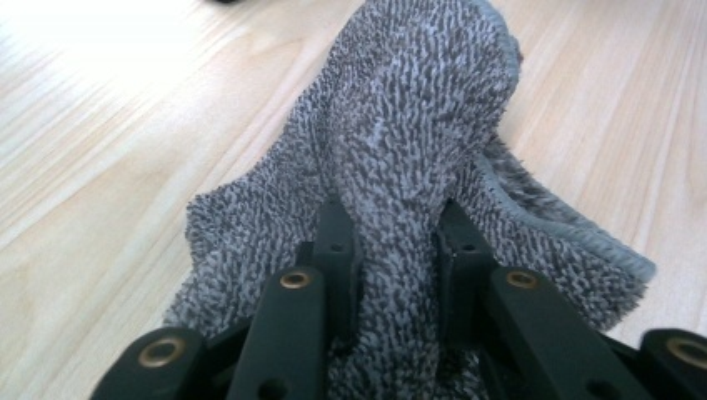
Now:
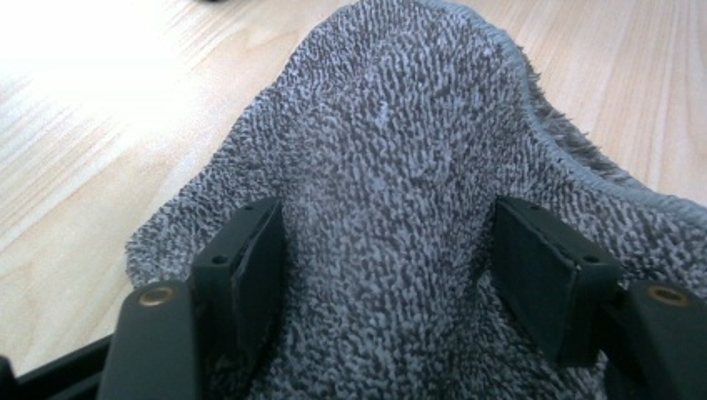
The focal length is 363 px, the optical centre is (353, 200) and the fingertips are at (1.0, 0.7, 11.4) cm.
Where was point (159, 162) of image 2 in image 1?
[156, 170]
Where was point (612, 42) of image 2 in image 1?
[622, 73]
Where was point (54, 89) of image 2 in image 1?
[56, 85]
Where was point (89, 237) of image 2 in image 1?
[84, 243]
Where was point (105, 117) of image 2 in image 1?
[107, 118]
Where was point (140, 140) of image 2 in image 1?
[139, 146]
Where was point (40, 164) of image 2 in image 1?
[40, 163]
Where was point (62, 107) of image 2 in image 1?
[63, 105]
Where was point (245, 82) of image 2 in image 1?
[247, 92]
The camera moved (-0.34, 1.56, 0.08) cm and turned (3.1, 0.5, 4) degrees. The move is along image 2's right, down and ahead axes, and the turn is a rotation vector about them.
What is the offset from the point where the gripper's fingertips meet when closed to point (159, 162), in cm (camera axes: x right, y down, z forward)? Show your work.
Same point in image 1: (156, 170)
Lens distortion: small
With the camera's turn undone = (156, 170) rotated by (-3.1, -0.5, -4) degrees = (151, 204)
Shift in y = 204 - 162 = 42 px
Pixels from centre = 204 - 200 = 4 px
Depth = (focal length · move down - pixels from centre · move ahead) / shift = (363 · 1.56 - 4 · 0.08) / 42 = (566.28 - 0.32) / 42 = 565.96 / 42 = 13.5 cm
Right of the camera = (x - centre x) · depth / focal length = (159 - 353) · 13.5 / 363 = -7.2 cm
Down from the camera = (y - centre y) · depth / focal length = (162 - 200) · 13.5 / 363 = -1.4 cm
From the fingertips = (right, down, depth) - fingertips = (-7.2, -1.4, 13.5) - (1.0, 0.7, 11.4) = (-8.2, -2.1, 2.1) cm
Would closing now pinch that exact spot? no
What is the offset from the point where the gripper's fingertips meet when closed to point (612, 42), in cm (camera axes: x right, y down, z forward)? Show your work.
Same point in image 1: (622, 73)
Lens distortion: small
With the camera's turn undone = (622, 73) rotated by (-3.1, -0.5, -4) degrees = (604, 78)
Shift in y = 78 - 42 = 36 px
Pixels from centre = 78 - 200 = -122 px
Depth = (focal length · move down - pixels from centre · move ahead) / shift = (363 · 1.56 - (-122) · 0.08) / 36 = (566.28 - (-9.76)) / 36 = 576.04 / 36 = 16.0 cm
Right of the camera ≈ 11.5 cm
Down from the camera ≈ -7.1 cm
From the fingertips = (right, down, depth) - fingertips = (11.5, -7.1, 16.0) - (1.0, 0.7, 11.4) = (10.5, -7.8, 4.6) cm
Would closing now pinch that exact spot? no
